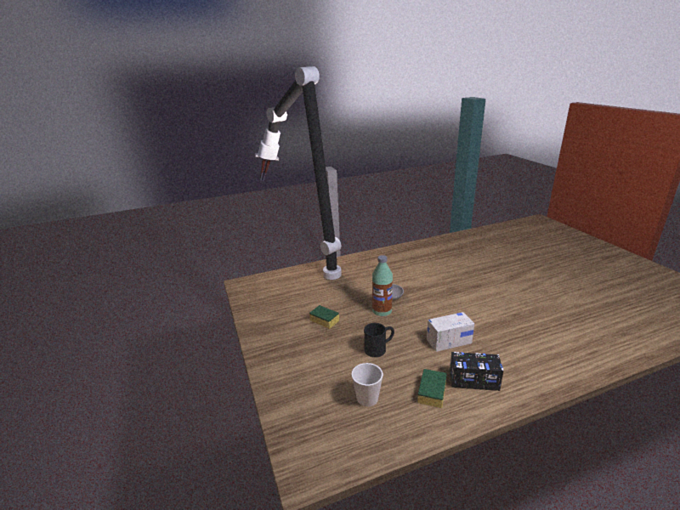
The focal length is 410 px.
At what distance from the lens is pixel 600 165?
199.7cm

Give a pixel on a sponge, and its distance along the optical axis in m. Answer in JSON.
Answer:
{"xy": [432, 388], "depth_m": 1.050}

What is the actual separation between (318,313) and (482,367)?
0.55 meters

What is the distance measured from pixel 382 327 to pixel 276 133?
3.095 feet

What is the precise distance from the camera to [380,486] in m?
1.75

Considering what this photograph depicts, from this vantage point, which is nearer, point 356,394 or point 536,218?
point 356,394

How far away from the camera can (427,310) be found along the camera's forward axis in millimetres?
1414

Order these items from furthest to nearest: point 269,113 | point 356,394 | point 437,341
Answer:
1. point 269,113
2. point 437,341
3. point 356,394

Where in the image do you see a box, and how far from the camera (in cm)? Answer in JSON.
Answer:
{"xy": [450, 331], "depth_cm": 120.3}

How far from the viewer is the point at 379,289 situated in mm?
1349

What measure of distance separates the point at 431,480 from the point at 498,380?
3.151 feet

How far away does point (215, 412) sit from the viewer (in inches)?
84.51

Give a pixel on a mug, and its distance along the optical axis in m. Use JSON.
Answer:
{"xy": [376, 342], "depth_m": 1.186}

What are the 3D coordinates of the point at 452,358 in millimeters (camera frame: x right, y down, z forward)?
(302, 277, 1093)

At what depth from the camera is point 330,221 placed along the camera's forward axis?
1540 millimetres

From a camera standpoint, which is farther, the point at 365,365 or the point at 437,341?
the point at 437,341

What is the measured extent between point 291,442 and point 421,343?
501mm

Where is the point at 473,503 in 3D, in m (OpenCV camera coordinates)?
(0.549, 1.020, 1.670)

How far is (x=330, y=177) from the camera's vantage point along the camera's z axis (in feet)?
9.57

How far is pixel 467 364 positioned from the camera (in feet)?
3.51
